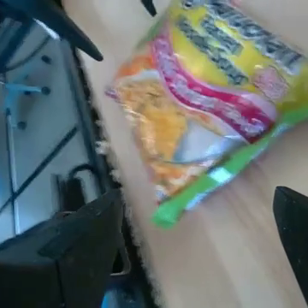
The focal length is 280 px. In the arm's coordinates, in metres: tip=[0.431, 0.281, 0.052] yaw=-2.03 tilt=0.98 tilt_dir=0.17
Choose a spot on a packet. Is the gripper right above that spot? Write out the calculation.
Packet: at (228, 102)
Spot straight below the gripper: (259, 215)
Error right in the image ≈ 0.006 m (measured in the arm's xy plane; from this camera angle, the point appears left of the landing spot)
Error up in the image ≈ 0.052 m
Image right, in the arm's axes = (cos(yaw), sin(yaw)) = (cos(-2.03), sin(-2.03)) = (-0.443, -0.896)
Image up, in the arm's axes = (-sin(yaw), cos(yaw)) = (0.896, -0.443)
Move = error right · image right + error up · image up = 0.006 · (-0.443, -0.896) + 0.052 · (0.896, -0.443) = (0.044, -0.028) m
Goal = tip + move = (0.431, 0.281) + (0.044, -0.028) = (0.475, 0.253) m
Distance to move = √(0.044² + (-0.028)²) = 0.052 m
Lined up (within 0.02 m)? 0.052 ≥ 0.02, so no
